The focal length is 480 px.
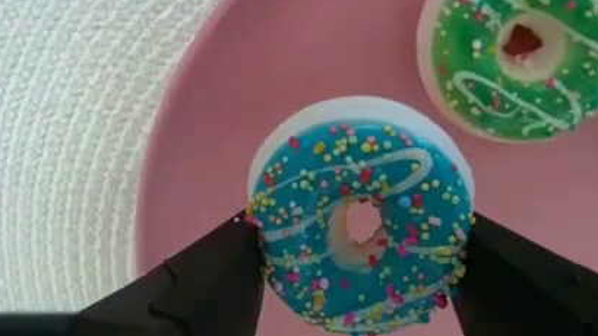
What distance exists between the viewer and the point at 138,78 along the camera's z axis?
139mm

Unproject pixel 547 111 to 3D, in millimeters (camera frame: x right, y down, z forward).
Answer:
(60, -14, 112)

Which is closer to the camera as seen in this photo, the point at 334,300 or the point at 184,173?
the point at 334,300

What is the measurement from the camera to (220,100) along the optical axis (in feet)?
0.364

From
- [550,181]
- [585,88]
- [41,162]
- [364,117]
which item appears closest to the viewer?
[364,117]

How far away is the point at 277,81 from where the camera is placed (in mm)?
112

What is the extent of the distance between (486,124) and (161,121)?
0.077 meters

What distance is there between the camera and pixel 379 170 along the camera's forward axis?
0.085m

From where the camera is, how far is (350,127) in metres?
0.084

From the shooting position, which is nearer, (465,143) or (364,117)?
(364,117)

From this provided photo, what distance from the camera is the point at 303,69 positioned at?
0.370 feet

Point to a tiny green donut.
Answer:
[527,37]

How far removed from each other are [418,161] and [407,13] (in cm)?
4.5

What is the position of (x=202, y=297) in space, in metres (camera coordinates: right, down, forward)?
(-0.013, 0.017, 0.065)

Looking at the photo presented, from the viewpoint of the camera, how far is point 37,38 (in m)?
0.139

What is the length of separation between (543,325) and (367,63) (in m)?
0.071

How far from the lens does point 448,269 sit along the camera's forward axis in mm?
90

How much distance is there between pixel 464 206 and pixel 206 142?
0.061 metres

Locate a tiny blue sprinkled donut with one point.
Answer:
[358, 222]
